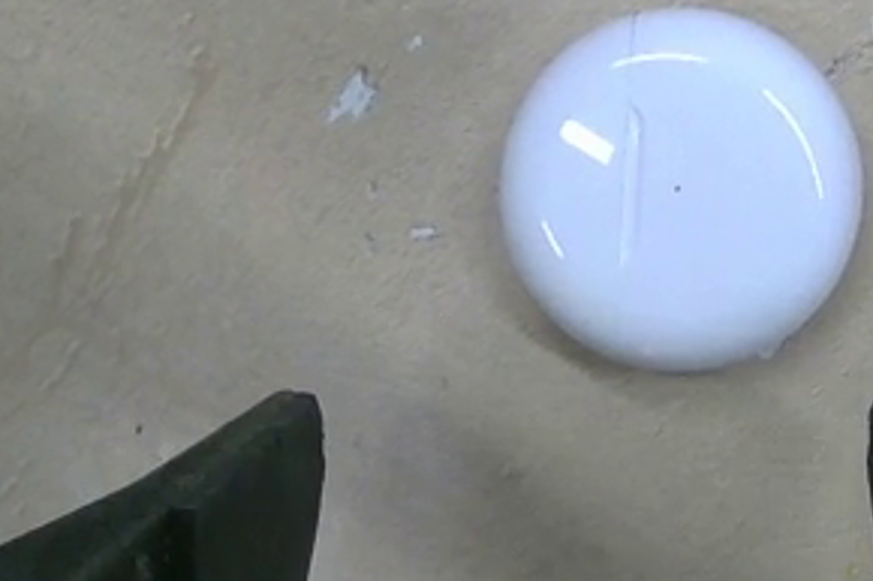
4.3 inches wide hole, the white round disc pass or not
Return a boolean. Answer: true
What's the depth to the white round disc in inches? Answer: around 6.1 inches
